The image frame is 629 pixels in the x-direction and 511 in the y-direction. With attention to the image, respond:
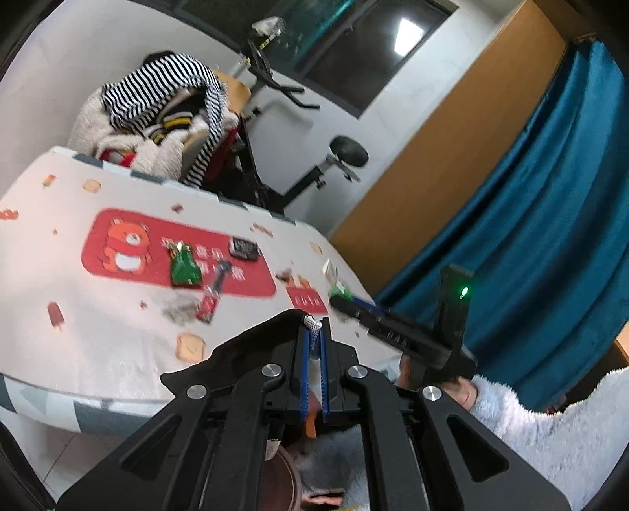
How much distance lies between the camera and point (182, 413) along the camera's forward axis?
5.5 centimetres

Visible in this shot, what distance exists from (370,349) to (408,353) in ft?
1.111

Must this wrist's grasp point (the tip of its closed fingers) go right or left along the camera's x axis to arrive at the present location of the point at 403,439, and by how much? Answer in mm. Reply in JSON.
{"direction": "right", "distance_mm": 24}

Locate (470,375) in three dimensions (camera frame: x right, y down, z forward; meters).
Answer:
(0.165, 0.118, 0.192)

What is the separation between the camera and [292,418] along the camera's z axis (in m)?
0.067

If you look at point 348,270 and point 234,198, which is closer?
point 348,270

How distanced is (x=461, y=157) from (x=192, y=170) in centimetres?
94.8

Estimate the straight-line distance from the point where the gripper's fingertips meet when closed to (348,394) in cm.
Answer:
6.0

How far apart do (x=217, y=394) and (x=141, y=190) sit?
1.835 ft

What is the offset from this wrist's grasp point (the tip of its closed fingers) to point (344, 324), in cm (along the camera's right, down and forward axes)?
(7.3, 11.1, 41.3)

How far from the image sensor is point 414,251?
2.825 feet

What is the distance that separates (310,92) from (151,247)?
1.333 meters

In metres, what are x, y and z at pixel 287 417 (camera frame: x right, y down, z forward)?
(-0.008, 0.051, 0.067)

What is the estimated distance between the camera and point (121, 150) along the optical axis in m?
0.564

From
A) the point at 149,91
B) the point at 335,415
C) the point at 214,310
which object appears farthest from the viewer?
the point at 149,91

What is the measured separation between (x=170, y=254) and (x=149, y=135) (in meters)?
0.582

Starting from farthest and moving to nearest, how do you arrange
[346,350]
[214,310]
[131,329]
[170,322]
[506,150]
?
[506,150] > [214,310] > [170,322] > [131,329] > [346,350]

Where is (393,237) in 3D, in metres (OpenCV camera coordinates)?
(0.299, -0.090, 0.863)

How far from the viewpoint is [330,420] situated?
67 mm

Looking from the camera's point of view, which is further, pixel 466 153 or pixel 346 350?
pixel 466 153

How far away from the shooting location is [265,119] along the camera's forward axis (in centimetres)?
131.9

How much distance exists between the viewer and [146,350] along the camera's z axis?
23.8 centimetres

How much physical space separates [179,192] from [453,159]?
0.875 metres

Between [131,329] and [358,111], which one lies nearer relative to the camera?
[131,329]

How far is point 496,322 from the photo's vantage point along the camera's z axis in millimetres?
533

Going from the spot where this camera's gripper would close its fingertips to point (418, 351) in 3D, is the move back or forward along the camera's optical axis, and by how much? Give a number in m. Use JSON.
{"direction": "forward", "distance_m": 0.077}

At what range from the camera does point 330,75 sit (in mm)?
1230
